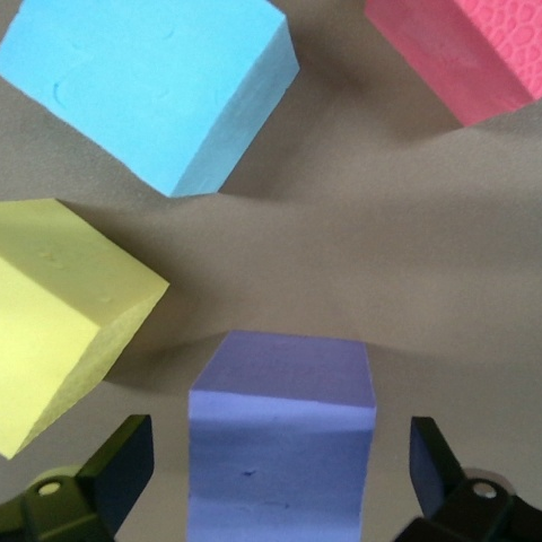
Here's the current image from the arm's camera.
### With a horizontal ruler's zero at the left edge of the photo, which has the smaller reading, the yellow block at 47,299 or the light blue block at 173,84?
the yellow block

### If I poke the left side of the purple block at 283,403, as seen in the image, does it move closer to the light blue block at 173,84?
no

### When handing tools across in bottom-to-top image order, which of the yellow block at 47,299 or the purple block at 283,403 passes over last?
the yellow block

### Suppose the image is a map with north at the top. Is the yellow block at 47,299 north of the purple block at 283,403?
yes

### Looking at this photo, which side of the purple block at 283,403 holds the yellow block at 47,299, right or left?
left

